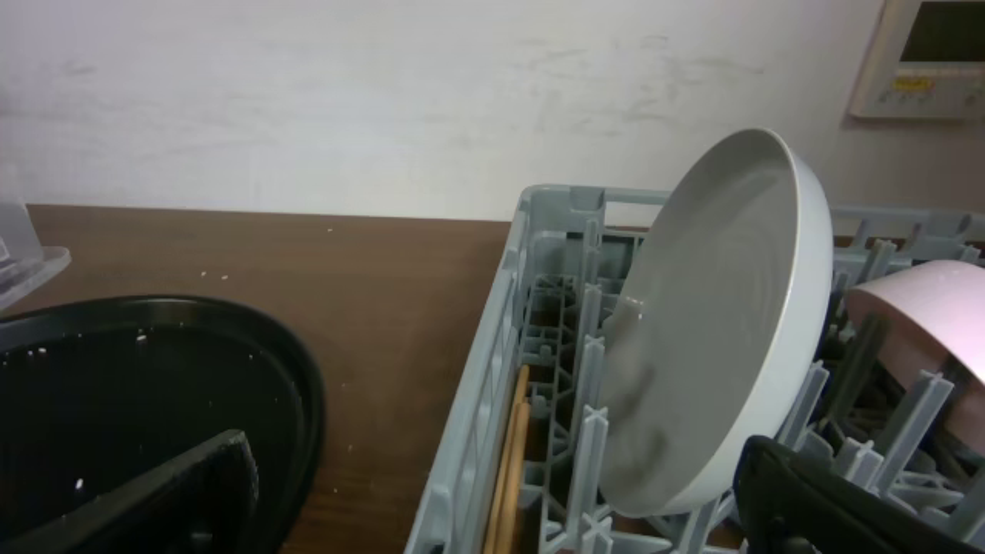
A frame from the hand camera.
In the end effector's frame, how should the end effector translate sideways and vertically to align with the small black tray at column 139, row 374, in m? 0.262 to the left, then 0.150 down
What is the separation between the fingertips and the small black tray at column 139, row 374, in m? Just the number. 0.381
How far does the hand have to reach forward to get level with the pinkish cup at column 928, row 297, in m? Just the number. 0.152
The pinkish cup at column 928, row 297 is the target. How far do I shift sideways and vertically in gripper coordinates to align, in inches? 8.7 to the right, then 1.7 down
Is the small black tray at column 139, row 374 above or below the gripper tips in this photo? above
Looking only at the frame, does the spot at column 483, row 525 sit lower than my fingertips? yes
